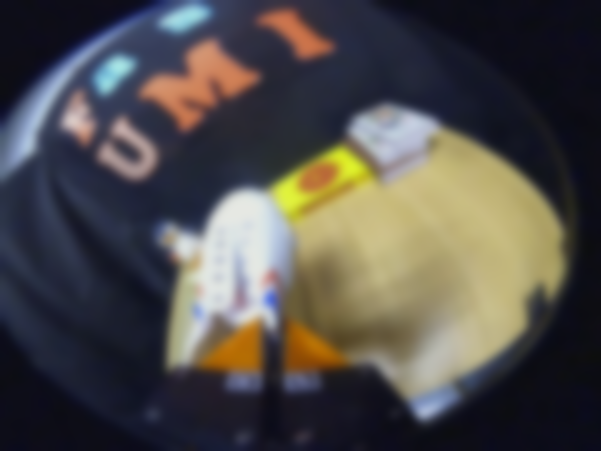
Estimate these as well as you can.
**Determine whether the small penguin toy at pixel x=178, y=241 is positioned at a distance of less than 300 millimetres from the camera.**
No

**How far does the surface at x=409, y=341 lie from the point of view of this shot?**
229 millimetres

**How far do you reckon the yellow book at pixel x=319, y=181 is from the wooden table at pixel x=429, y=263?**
367 millimetres

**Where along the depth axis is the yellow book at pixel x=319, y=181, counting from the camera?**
551 millimetres

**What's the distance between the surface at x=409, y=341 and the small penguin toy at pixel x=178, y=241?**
751 millimetres

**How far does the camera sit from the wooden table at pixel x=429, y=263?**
300 millimetres

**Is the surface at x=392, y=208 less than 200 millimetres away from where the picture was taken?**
No

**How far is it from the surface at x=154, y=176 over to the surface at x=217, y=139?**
368 millimetres

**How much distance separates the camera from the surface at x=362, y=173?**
490 millimetres

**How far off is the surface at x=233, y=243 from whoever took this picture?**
160 millimetres

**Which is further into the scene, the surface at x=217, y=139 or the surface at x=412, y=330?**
The surface at x=217, y=139

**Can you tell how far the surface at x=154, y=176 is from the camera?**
735 millimetres

